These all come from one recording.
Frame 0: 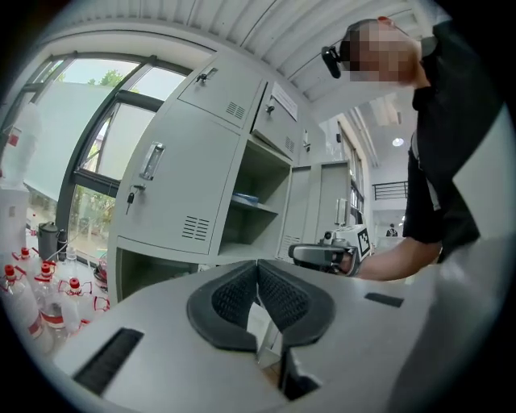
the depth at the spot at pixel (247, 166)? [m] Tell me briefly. Looks like 0.688 m.
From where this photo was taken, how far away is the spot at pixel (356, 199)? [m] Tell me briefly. Depth: 3.545 m.
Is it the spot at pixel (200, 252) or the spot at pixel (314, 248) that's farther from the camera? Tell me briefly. The spot at pixel (200, 252).
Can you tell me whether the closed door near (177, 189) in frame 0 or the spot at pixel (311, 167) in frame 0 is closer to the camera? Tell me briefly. The closed door near (177, 189) in frame 0 is closer.
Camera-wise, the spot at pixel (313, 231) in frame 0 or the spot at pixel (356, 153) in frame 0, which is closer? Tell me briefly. The spot at pixel (313, 231) in frame 0 is closer to the camera.
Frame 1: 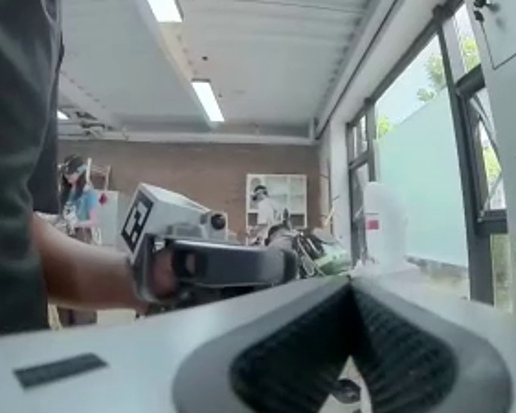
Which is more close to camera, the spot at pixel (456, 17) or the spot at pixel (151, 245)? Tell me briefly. The spot at pixel (151, 245) is nearer.
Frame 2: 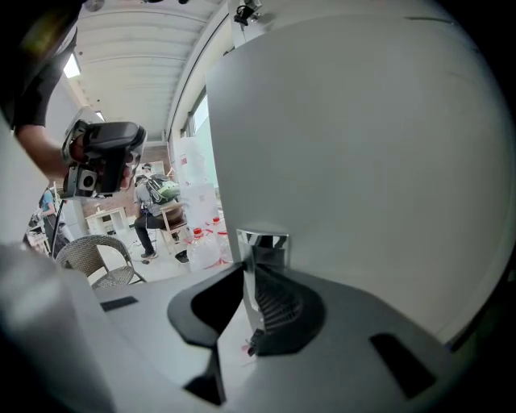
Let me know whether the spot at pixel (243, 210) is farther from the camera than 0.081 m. Yes.
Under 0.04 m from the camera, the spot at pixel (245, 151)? No.
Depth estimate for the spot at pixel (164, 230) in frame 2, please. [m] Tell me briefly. 1.389 m from the camera.
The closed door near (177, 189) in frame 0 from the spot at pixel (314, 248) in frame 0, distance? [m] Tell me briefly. Roughly 0.361 m in a straight line.
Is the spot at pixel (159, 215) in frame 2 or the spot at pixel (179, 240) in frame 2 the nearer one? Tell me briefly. Looks like the spot at pixel (159, 215) in frame 2.
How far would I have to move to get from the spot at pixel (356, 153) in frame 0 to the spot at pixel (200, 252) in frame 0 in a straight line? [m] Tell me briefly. Roughly 6.272 m.
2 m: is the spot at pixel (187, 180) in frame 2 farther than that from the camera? No.
